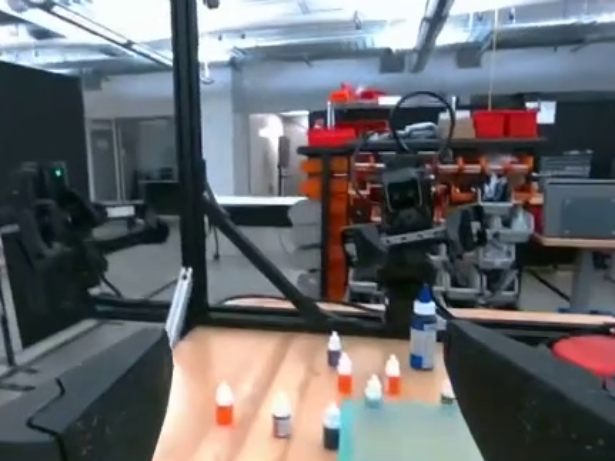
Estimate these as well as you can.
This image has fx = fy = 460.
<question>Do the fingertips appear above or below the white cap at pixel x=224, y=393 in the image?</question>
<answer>The fingertips appear above the white cap at pixel x=224, y=393 in the image.</answer>
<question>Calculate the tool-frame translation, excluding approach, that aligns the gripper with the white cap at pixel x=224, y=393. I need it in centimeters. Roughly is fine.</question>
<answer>It's 5 cm to the left and 26 cm down.</answer>
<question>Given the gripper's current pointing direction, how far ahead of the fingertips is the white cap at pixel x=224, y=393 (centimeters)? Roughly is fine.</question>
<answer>33 cm along the approach axis.</answer>
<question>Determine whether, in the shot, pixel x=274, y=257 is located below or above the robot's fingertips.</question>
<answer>Pixel x=274, y=257 appears above the robot's fingertips in the shot.</answer>
